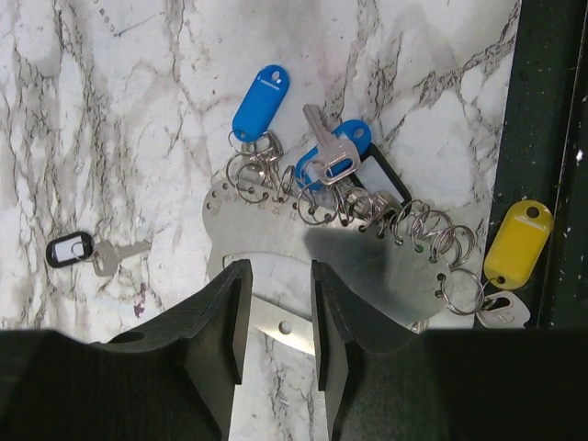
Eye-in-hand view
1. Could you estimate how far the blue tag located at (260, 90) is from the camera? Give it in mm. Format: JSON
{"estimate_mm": 213}
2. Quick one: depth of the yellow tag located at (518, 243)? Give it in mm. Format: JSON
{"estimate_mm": 177}
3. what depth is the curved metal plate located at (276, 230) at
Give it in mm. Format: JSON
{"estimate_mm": 215}
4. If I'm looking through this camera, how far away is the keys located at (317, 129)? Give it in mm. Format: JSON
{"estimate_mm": 205}
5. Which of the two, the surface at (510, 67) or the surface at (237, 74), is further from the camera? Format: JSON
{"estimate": "surface at (237, 74)"}
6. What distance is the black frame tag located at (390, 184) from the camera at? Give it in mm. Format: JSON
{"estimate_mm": 192}
